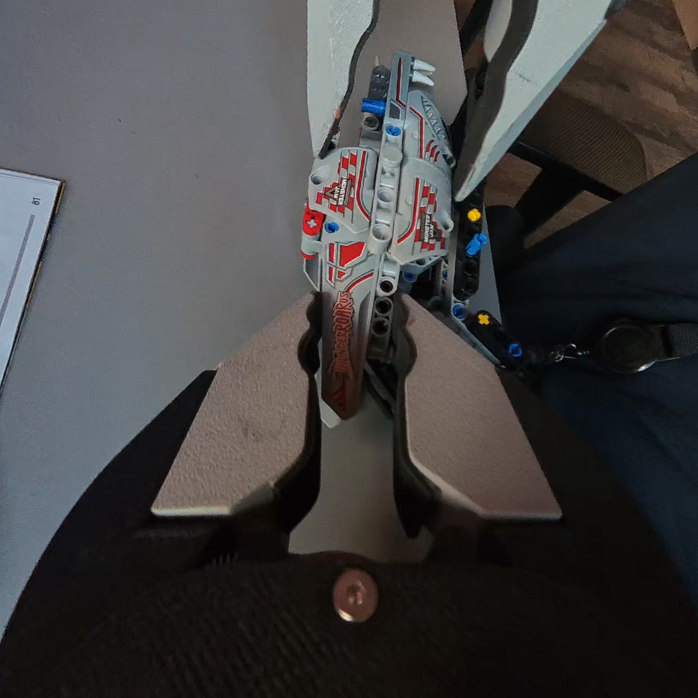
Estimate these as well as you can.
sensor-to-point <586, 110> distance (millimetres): 364
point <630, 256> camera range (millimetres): 218
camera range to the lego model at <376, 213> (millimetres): 125
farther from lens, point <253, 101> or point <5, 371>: point <253, 101>
